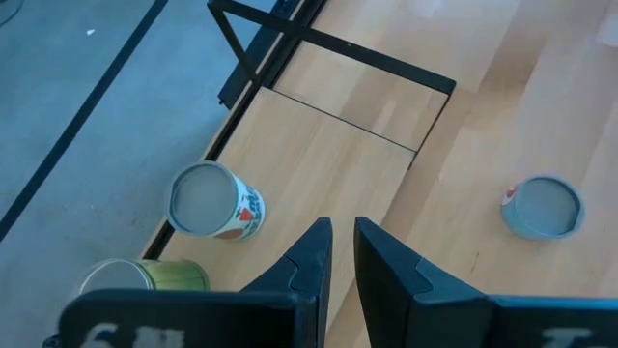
Query: Answer false or true: in the wrist camera view, the gripper is to the left of the green-sided can located at 145,276. Answer in JSON.
Result: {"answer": "false"}
Query: After a horizontal flip of this photo, the green-sided can located at 145,276 would be on which side of the gripper: left or right? Answer in JSON.
Result: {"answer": "right"}
Query: Splitting the photo down the middle, which half would be safe to throw away if the white-topped can located at 209,201 is needed, left or right? Answer in JSON.
Result: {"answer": "right"}
